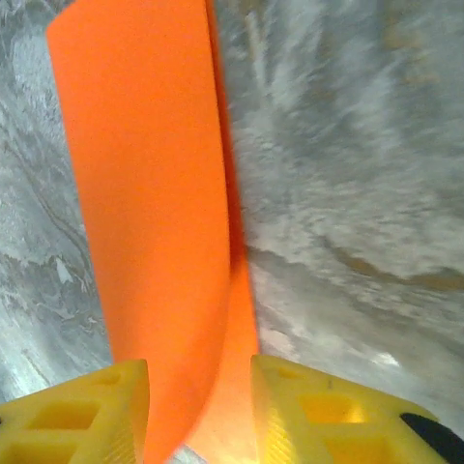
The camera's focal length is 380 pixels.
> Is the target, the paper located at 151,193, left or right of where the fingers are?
Left.
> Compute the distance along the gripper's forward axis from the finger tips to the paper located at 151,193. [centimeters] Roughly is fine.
Approx. 6 centimeters.
